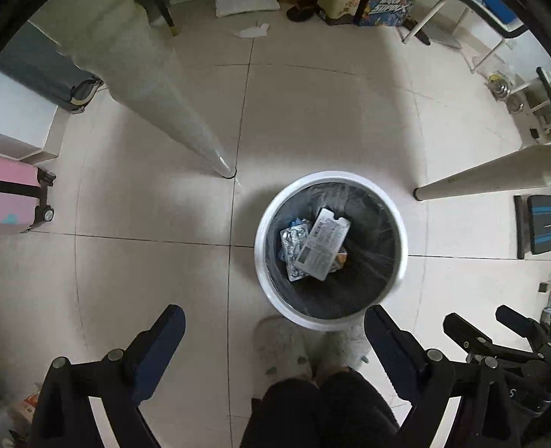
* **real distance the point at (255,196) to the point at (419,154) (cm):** 53.4
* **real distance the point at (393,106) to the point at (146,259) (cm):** 89.4
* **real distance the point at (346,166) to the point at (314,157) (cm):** 9.3
